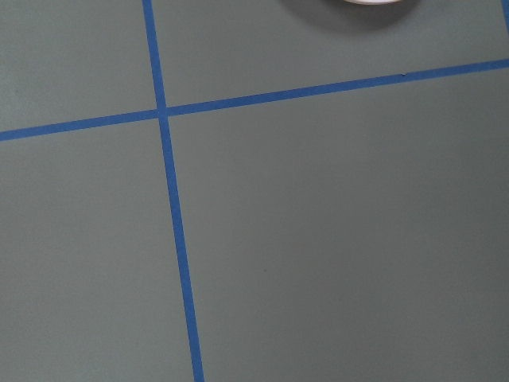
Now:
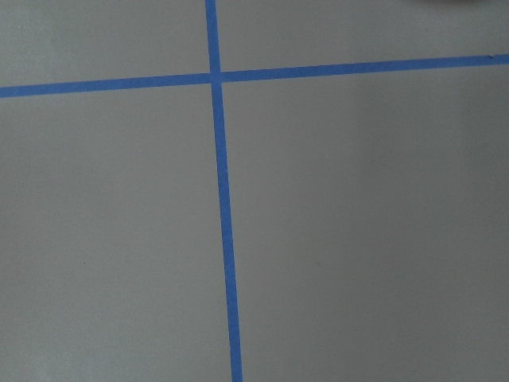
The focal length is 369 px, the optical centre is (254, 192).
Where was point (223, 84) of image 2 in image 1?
[169, 118]
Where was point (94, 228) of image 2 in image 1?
[61, 254]
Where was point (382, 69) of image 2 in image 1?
[308, 94]
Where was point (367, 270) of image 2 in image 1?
[311, 273]
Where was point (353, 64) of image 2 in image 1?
[282, 91]
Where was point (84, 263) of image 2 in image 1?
[54, 287]
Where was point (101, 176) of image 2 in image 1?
[65, 207]
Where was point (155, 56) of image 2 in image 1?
[107, 98]
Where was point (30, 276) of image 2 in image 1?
[5, 303]
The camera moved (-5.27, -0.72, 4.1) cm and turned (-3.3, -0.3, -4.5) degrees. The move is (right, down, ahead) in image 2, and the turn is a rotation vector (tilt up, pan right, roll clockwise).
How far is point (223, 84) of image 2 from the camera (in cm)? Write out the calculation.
In image 1: (169, 118)
Lens distortion: small
With the camera's turn undone = (169, 118) rotated by (3.3, 0.3, 4.5) degrees = (177, 89)
Parallax in x = 177 - 223 = -46 px
Pixels from centre = 177 - 254 = -77 px
Depth = (focal length * move right - pixels from centre * move ahead) / parallax = (369 * (-5.27) - (-77) * 4.1) / (-46) = (-1944.63 - (-315.7)) / (-46) = -1628.93 / (-46) = 35.4 cm
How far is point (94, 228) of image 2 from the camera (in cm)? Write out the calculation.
In image 1: (61, 254)
Lens distortion: small
With the camera's turn undone = (61, 254) rotated by (3.3, 0.3, 4.5) degrees = (61, 217)
Parallax in x = 61 - 94 = -33 px
Pixels from centre = 61 - 254 = -193 px
Depth = (focal length * move right - pixels from centre * move ahead) / parallax = (369 * (-5.27) - (-193) * 4.1) / (-33) = (-1944.63 - (-791.3)) / (-33) = -1153.33 / (-33) = 34.9 cm
